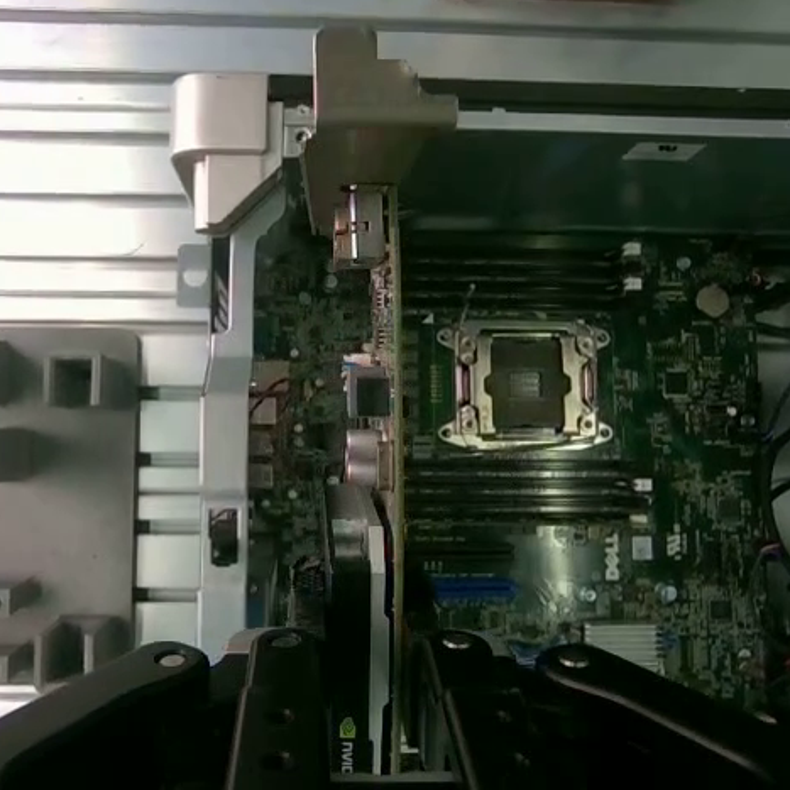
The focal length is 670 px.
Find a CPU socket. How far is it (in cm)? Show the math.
Pixel: (523, 374)
Opposite edges: (455, 386), (597, 384)
Size in pixels = sqrt((597 - 455)**2 + (386 - 384)**2) = 142 px
Physical size ~ 8.4 cm
Depth = focal length * physical size / size in pixels = 670 * 8.4 / 142 = 39.6 cm
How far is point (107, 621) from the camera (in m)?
0.38
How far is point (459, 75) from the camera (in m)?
0.42
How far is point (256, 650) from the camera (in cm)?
10.5
